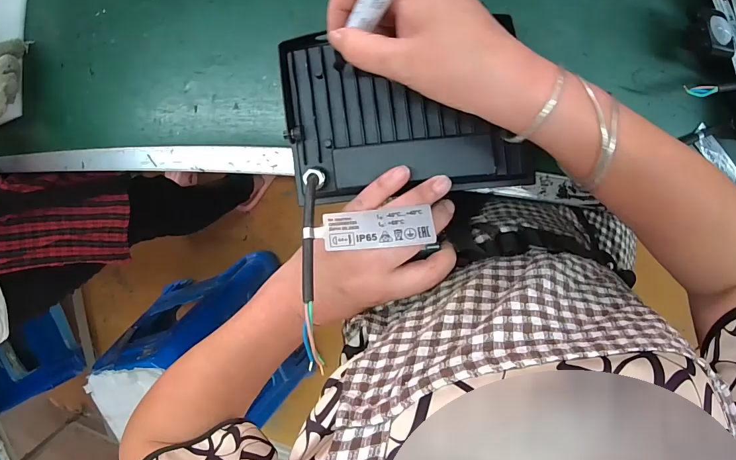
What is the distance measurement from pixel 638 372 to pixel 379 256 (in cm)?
17.8

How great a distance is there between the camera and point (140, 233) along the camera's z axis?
0.692m

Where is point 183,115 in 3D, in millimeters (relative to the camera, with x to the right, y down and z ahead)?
(-163, -106, 328)

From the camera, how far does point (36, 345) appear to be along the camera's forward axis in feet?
3.561

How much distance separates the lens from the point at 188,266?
51.38 inches

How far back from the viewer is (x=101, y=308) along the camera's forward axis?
1389mm

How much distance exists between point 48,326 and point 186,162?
141.5cm

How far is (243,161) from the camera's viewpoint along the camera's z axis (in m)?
0.323

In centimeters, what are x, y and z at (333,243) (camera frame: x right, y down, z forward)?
(-2.1, 0.8, 24.9)

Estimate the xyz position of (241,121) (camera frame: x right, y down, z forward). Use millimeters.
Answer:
(-106, -93, 325)

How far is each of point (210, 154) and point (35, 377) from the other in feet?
4.860

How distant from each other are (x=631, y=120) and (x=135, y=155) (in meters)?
0.394

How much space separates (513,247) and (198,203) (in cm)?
70.0

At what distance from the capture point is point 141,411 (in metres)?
0.282

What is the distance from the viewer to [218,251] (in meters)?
1.228

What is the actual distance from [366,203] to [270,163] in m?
0.100

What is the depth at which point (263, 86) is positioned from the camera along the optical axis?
1.042 ft

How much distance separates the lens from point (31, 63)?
13.27 inches
